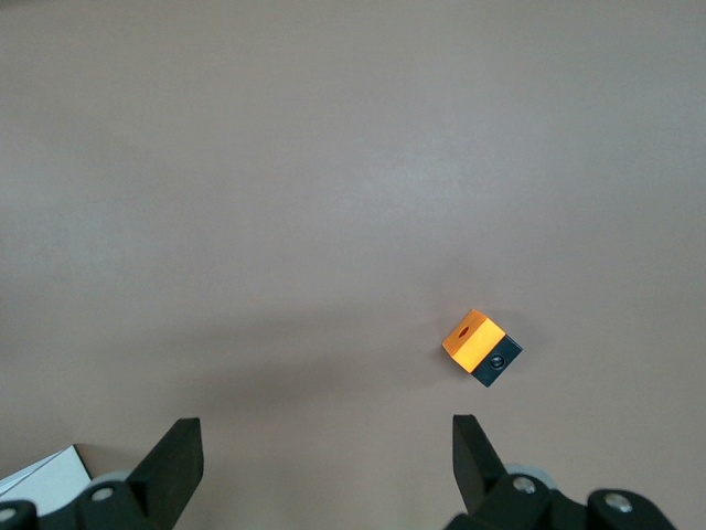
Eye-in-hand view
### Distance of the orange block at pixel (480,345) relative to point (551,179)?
about 0.264 meters

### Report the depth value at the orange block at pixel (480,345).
about 0.562 meters

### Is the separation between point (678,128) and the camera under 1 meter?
yes

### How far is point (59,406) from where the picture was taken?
about 0.652 meters

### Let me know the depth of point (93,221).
about 0.630 meters

